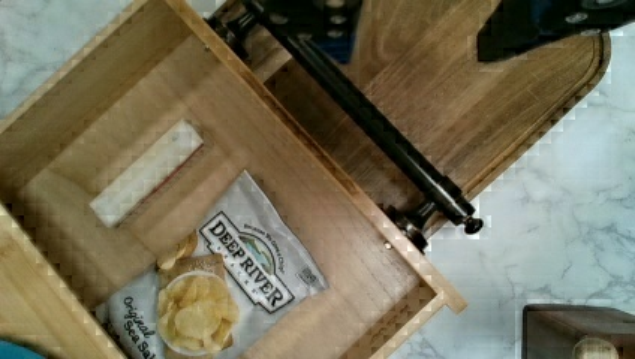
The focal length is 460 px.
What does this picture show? An open wooden drawer with a black handle holds a bag of Deep River chips and a small pale block, with a wooden board and a marble-patterned surface nearby.
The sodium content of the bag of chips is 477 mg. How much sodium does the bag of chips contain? The bag of chips contains 477 mg of sodium.
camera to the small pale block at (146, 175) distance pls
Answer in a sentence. The small pale block at (146, 175) is at a depth of 41.6 centimeters.
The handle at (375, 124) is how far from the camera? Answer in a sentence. The handle at (375, 124) has a depth from the camera of 38.3 centimeters.
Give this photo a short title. Snack in an open drawer
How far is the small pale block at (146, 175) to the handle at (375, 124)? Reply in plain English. Straight-line distance, the small pale block at (146, 175) to the handle at (375, 124): 20.9 centimeters.
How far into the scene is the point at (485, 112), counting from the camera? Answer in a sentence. The point at (485, 112) appears at a camera distance of 44.4 centimeters.
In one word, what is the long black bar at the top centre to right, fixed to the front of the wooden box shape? Handle
